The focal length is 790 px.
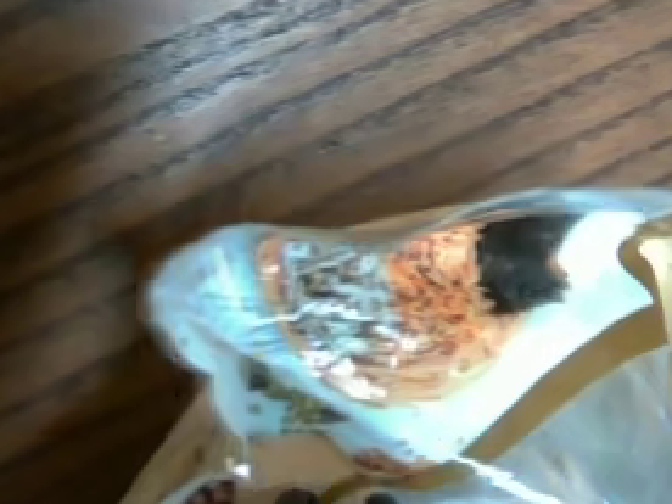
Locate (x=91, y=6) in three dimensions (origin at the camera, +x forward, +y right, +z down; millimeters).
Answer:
(95, -29, -30)

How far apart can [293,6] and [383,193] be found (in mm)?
29

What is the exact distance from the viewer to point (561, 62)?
11.9 centimetres

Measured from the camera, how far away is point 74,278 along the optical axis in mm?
103

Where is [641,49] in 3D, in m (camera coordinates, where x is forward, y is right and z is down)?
(0.124, 0.048, -0.032)

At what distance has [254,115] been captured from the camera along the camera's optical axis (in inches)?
4.14

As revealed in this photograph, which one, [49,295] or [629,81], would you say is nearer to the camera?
[49,295]

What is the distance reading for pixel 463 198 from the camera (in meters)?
0.12

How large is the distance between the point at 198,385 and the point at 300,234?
2.6cm

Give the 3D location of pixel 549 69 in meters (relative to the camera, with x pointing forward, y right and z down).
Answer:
(0.119, 0.032, -0.027)

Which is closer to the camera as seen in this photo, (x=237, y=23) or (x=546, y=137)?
(x=237, y=23)

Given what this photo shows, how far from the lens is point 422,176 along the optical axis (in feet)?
0.38

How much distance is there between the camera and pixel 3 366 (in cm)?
10.3

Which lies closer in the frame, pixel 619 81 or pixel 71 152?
pixel 71 152

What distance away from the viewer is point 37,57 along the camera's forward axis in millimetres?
94

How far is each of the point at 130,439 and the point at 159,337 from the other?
0.62 inches

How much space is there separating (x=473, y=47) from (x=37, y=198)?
63mm

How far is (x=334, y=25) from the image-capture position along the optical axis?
0.346ft

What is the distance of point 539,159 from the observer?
122 millimetres

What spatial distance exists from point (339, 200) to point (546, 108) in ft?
0.12
